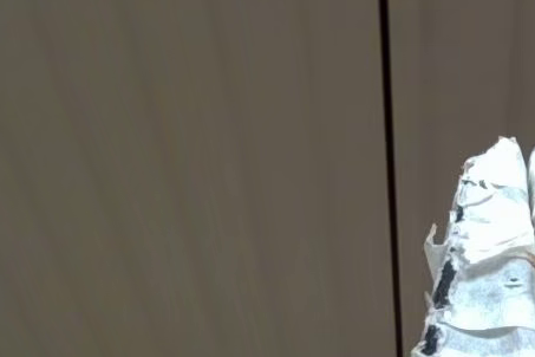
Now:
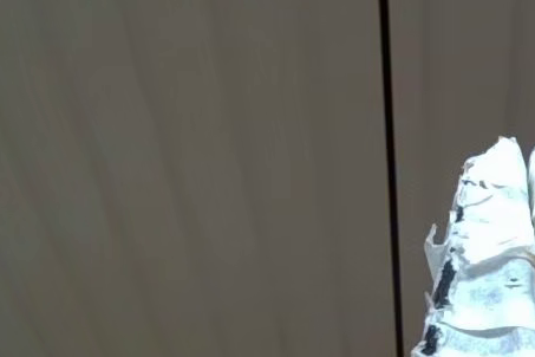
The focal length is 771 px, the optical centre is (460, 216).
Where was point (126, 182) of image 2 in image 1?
[176, 341]
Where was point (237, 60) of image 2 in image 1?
[272, 260]
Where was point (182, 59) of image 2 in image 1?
[227, 259]
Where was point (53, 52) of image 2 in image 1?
[123, 254]
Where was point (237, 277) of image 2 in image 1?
out of view
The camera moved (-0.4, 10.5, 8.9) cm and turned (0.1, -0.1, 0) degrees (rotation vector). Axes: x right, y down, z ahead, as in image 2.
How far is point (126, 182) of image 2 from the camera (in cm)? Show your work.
Same point in image 1: (176, 341)
Lens distortion: small
Without the rotation = (176, 341) rotated by (-0.1, 0.1, 0) degrees = (177, 342)
Parallax in y = 342 - 182 = 160 px
Pixels from centre = 342 - 216 = 126 px
Depth = (focal length · move down - pixels from centre · move ahead) / parallax = (771 · 10.5 - 126 · 8.9) / 160 = (8095.5 - 1121.4) / 160 = 6974.1 / 160 = 43.6 cm
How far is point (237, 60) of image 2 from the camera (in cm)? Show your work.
Same point in image 1: (272, 260)
Lens distortion: small
Without the rotation = (272, 260) rotated by (-0.1, 0.1, 0) degrees = (273, 261)
Parallax in y = 261 - 60 = 201 px
Pixels from centre = 261 - 216 = 45 px
Depth = (focal length · move down - pixels from centre · move ahead) / parallax = (771 · 10.5 - 45 · 8.9) / 201 = (8095.5 - 400.5) / 201 = 7695 / 201 = 38.3 cm
